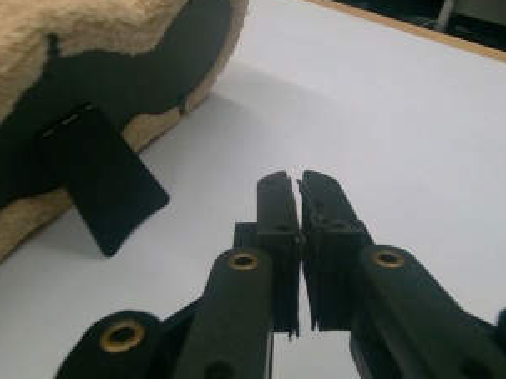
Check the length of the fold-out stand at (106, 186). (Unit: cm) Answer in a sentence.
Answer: I'd say 7.1 centimeters.
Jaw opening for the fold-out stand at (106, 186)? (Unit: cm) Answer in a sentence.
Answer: I'd put it at 4.3 centimeters.
